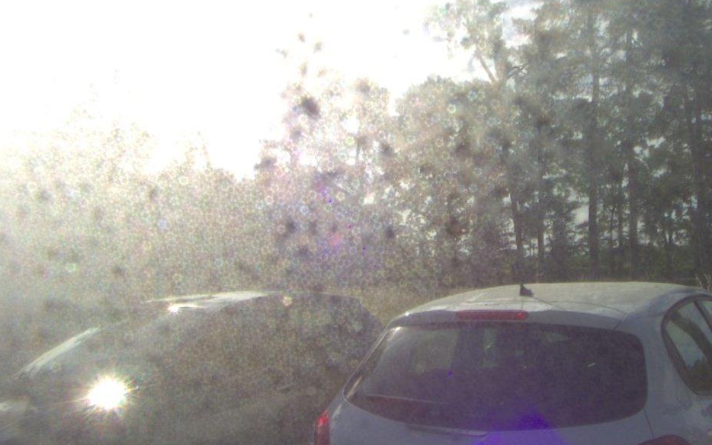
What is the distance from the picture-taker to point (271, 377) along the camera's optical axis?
4893mm

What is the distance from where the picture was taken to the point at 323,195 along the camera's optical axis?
212 ft

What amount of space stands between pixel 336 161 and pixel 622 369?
58.1 metres

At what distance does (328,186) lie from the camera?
61.8m

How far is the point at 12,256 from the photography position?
106 feet

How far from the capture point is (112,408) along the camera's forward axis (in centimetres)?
402

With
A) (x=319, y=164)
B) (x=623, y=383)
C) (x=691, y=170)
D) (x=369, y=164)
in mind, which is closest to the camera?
(x=623, y=383)

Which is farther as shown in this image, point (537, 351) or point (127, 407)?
point (127, 407)

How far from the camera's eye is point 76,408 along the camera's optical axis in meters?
4.08

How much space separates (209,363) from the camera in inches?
173

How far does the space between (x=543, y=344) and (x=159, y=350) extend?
389 cm

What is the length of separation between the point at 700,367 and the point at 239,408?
9.00 ft

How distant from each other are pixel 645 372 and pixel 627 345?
0.47 ft

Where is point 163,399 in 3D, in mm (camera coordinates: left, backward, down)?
(1089, -4218, 968)

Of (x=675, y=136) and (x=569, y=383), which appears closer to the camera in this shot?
(x=569, y=383)

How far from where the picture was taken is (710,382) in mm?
2968

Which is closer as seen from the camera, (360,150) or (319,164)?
(360,150)

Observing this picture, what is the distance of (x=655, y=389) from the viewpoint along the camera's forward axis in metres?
2.46

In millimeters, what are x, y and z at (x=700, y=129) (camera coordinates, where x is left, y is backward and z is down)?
(-19656, -42328, -5024)

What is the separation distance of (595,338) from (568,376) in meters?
0.18

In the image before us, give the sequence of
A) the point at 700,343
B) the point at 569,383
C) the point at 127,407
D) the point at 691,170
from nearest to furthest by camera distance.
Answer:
the point at 569,383
the point at 700,343
the point at 127,407
the point at 691,170

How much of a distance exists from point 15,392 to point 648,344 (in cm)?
345

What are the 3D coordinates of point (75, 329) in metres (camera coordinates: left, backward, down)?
(2.00, -5.38, 0.74)
